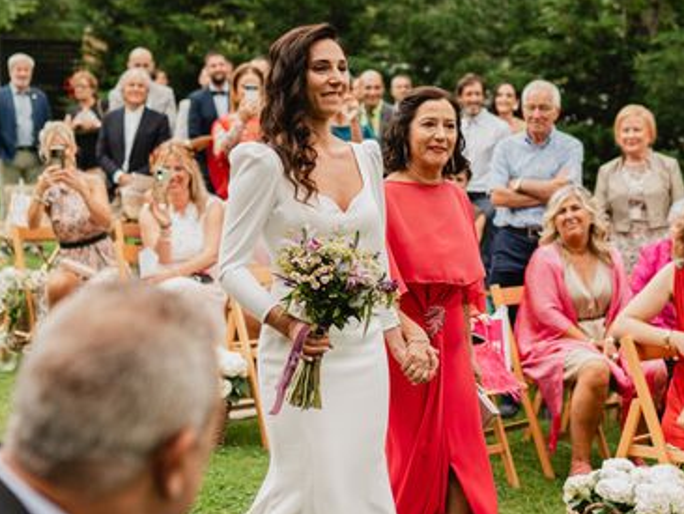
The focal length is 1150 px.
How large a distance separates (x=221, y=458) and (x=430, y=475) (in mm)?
2518

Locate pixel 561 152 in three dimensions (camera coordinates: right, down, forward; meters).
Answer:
(1.65, -0.79, 8.61)

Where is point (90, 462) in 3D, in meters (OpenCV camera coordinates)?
(-0.32, 0.26, 1.48)

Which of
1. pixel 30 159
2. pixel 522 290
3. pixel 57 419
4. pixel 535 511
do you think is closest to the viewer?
pixel 57 419

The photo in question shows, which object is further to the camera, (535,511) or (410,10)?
(410,10)

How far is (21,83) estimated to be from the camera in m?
13.1

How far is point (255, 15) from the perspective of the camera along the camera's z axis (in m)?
18.8

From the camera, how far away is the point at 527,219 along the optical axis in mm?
8531

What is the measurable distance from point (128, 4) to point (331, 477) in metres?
19.8

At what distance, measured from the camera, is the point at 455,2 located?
15.4 metres

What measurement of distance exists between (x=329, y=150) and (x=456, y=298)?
0.95m

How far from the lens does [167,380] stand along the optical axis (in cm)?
150

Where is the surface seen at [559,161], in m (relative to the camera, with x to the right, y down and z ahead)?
(1.63, -0.72, 8.60)

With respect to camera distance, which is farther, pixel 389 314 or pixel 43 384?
pixel 389 314

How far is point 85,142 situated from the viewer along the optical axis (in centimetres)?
1341

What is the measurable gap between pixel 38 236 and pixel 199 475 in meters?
7.72

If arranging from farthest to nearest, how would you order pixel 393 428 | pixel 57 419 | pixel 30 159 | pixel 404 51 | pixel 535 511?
1. pixel 404 51
2. pixel 30 159
3. pixel 535 511
4. pixel 393 428
5. pixel 57 419

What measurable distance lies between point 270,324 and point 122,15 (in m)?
21.2

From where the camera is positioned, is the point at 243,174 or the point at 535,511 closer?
the point at 243,174

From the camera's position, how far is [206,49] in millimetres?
19967

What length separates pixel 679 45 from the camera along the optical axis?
41.9 ft

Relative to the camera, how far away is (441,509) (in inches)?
180

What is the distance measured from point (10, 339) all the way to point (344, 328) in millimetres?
5354
